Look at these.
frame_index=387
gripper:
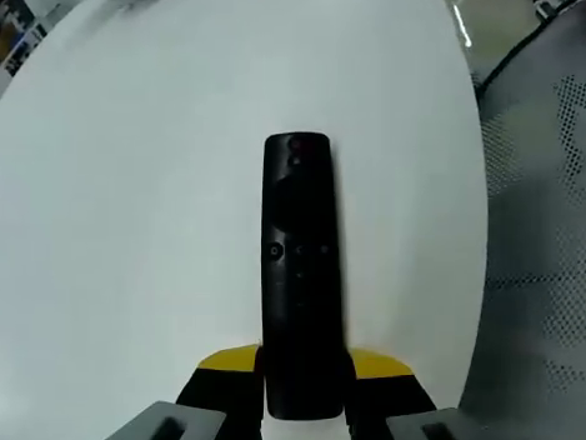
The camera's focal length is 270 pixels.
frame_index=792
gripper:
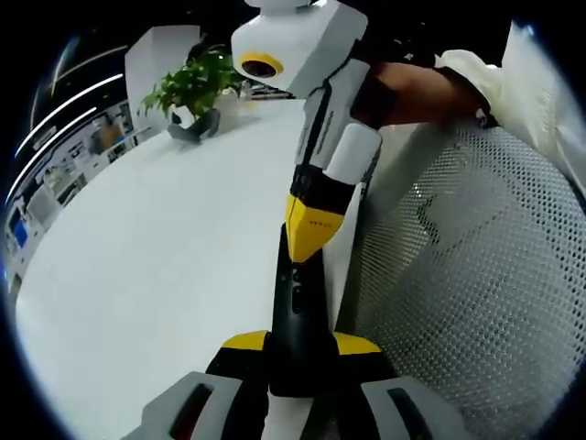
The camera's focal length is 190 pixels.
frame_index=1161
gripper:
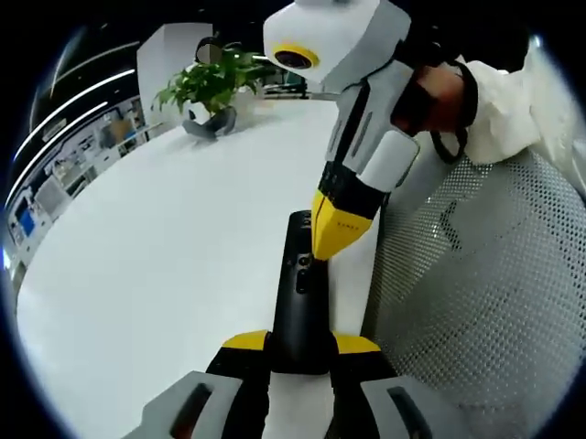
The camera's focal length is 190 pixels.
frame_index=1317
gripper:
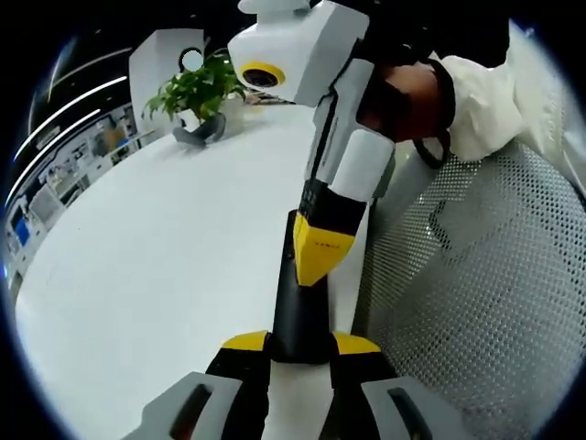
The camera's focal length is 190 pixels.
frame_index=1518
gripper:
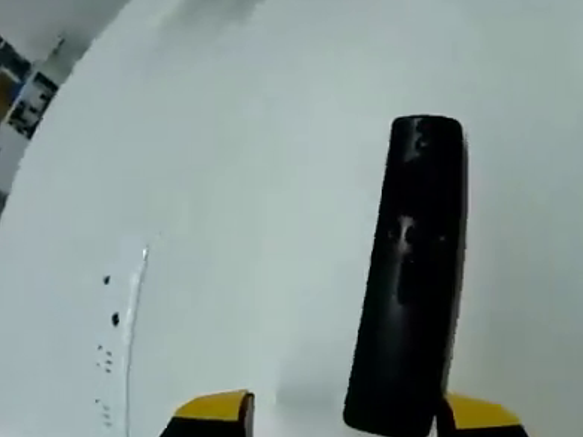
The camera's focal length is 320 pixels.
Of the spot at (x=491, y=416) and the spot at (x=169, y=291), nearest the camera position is the spot at (x=491, y=416).
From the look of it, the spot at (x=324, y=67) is 21.7 centimeters from the camera.
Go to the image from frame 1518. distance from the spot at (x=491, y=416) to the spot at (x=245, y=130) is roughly 21.8 centimeters
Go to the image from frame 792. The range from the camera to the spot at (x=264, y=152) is 36.2 centimeters.
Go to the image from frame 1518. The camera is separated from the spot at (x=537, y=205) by 12.7 centimeters.
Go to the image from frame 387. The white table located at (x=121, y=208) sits 16.4 centimeters from the camera.
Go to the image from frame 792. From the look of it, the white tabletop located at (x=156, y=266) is 16.6 centimeters from the camera.
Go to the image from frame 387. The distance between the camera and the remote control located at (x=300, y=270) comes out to 11.4 centimeters.
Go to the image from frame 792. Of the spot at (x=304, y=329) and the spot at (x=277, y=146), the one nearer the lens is the spot at (x=304, y=329).
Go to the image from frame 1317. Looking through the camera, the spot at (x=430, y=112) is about 7.7 centimeters away.
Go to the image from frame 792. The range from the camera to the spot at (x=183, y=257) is 17.5 centimeters.
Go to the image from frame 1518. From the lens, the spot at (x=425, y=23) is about 20.2 centimeters away.
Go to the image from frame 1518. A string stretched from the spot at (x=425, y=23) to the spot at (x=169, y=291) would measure 27.6 centimeters.
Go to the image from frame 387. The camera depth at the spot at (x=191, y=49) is 20.6 centimeters.
